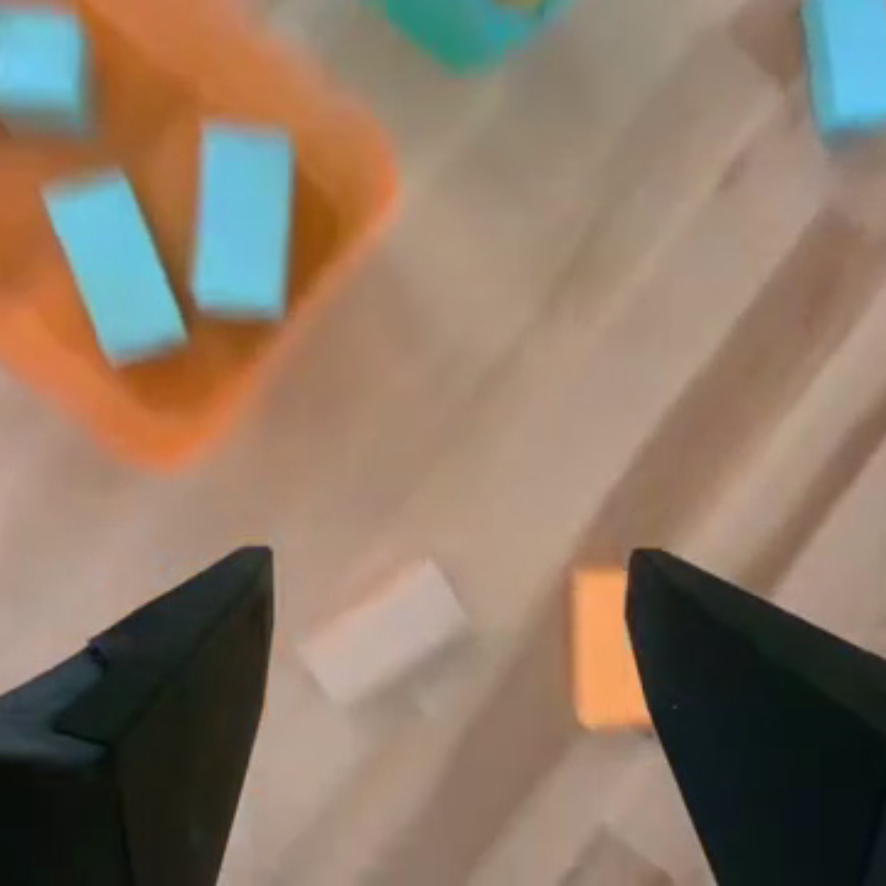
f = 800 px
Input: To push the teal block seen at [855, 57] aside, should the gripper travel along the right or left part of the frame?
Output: right
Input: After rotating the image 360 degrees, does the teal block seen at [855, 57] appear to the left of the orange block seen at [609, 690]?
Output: no
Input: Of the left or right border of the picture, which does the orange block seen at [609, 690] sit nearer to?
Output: right
